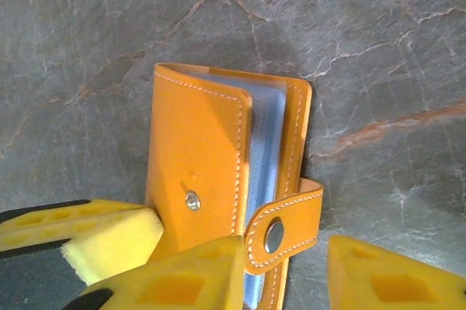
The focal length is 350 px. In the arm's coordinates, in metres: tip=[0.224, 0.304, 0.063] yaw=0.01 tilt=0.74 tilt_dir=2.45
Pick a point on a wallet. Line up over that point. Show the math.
Wallet: pixel (229, 128)
Where the gripper would land: (358, 212)
Gap right in the image ~ -0.036 m
Gap up in the image ~ 0.032 m
Image right, in the arm's axes = (cos(yaw), sin(yaw)) = (cos(0.01), sin(0.01)) = (1.000, 0.010)
Image up, in the arm's axes = (-sin(yaw), cos(yaw)) = (-0.010, 1.000)
Move = gap right * image right + gap up * image up = -0.036 * (1.000, 0.010) + 0.032 * (-0.010, 1.000) = (-0.036, 0.032) m
New position = tip + move = (0.224, 0.304) + (-0.036, 0.032) = (0.188, 0.336) m
Distance to move = sqrt((-0.036)**2 + 0.032**2) = 0.048 m
Lined up already (within 0.02 m)? 0.048 >= 0.02, so no
